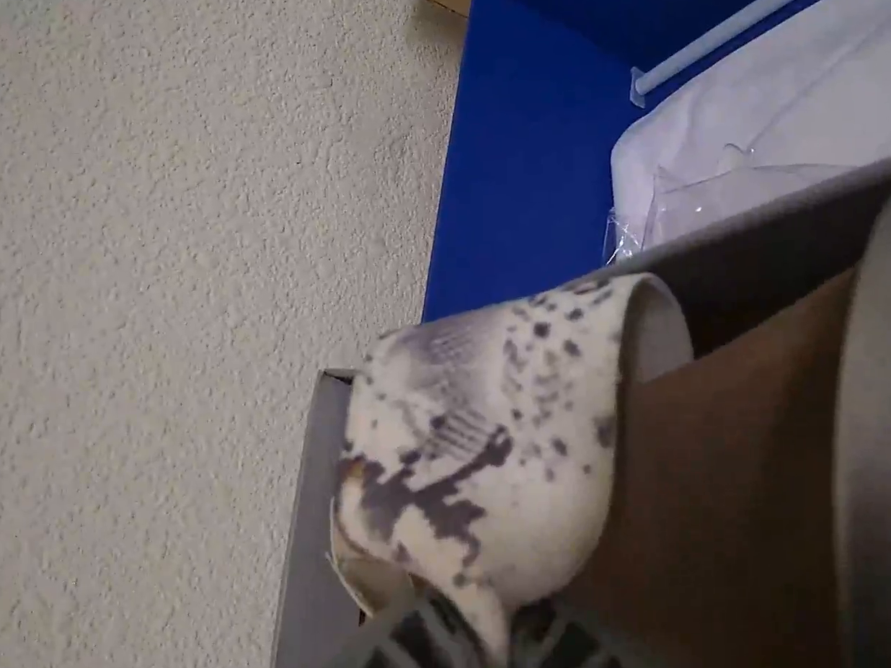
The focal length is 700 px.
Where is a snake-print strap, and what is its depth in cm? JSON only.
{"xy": [471, 458], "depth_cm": 10.5}
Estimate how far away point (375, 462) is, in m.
0.11
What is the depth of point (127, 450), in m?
0.24
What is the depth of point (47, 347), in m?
0.23
